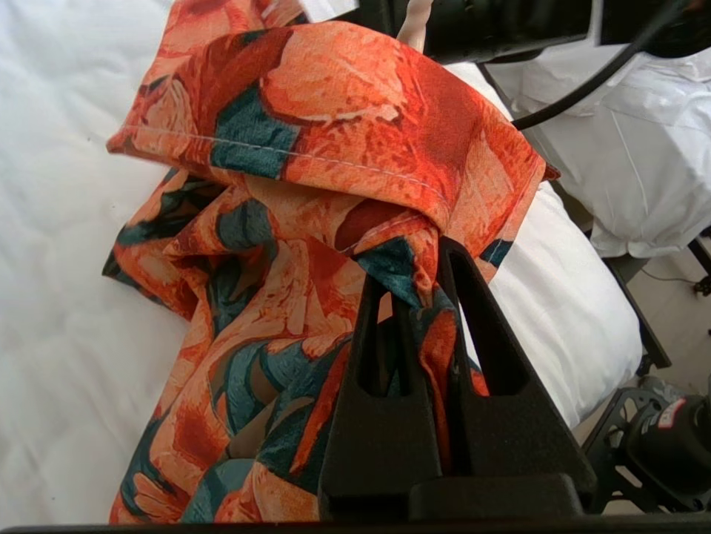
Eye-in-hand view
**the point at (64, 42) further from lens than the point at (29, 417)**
Yes.

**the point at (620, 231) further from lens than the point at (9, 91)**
Yes.

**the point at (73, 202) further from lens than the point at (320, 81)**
Yes.

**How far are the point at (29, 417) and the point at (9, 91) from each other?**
About 25.6 centimeters.

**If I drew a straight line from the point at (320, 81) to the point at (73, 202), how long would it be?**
About 32.4 centimeters.

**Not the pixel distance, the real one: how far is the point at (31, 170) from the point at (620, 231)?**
About 114.6 centimeters.

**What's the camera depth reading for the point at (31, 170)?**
About 37.1 centimeters.

